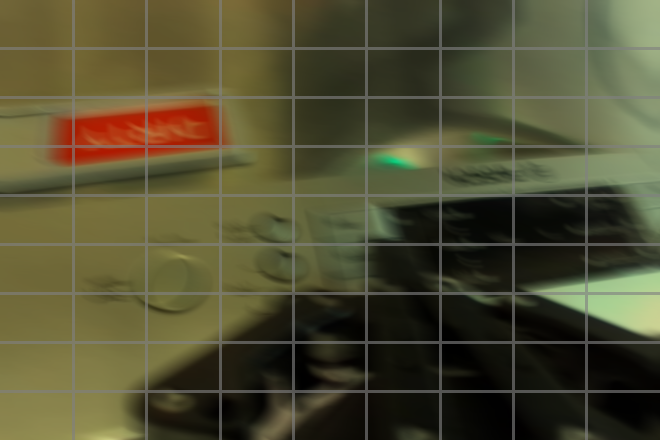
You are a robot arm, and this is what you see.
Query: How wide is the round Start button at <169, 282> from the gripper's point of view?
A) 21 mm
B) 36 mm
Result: A
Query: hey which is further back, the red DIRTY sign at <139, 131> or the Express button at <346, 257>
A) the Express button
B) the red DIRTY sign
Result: B
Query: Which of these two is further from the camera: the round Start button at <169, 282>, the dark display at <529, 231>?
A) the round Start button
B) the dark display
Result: B
